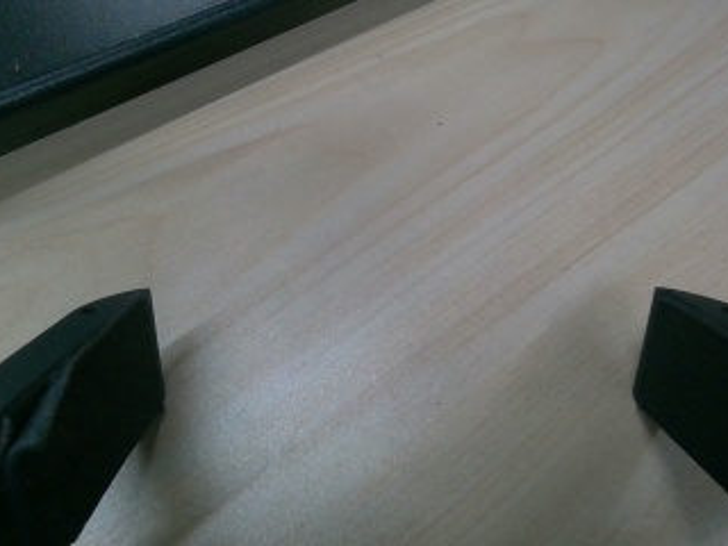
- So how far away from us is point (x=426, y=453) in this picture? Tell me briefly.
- Roughly 114 millimetres.
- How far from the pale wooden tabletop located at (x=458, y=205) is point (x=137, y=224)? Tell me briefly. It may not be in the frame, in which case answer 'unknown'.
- Approximately 91 millimetres.
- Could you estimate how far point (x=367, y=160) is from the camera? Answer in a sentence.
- The camera is 148 millimetres from point (x=367, y=160).
